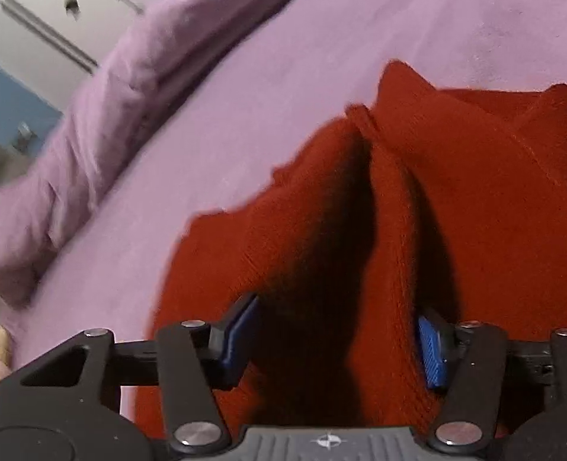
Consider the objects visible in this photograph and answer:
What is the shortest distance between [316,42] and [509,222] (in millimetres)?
346

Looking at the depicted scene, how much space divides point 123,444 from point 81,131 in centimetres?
92.8

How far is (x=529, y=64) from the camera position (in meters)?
0.187

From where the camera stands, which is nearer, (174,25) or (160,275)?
(160,275)

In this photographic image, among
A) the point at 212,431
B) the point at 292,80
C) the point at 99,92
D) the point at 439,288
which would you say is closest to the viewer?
the point at 212,431

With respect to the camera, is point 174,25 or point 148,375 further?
point 174,25

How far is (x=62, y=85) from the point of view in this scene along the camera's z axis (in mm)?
2196

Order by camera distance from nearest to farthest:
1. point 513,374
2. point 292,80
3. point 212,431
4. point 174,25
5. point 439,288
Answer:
point 212,431, point 513,374, point 439,288, point 292,80, point 174,25

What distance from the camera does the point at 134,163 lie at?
32.40 inches

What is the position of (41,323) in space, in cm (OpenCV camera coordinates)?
(-55.0, 21.5, 87.5)

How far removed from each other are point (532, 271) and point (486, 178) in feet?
0.128

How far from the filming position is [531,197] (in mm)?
124

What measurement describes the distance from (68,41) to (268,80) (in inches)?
81.53

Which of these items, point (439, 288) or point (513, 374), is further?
point (439, 288)

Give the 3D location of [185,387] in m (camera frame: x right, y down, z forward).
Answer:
(-0.018, 0.028, 0.073)

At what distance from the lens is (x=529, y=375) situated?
0.078 metres

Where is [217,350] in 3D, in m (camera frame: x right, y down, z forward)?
(-0.015, 0.026, 0.093)

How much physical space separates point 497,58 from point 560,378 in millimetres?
200

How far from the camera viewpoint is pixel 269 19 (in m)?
0.609

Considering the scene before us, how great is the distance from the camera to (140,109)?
30.63 inches

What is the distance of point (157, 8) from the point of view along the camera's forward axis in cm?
67.3

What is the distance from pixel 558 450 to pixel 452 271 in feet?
0.314

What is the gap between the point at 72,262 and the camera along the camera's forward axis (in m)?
0.866
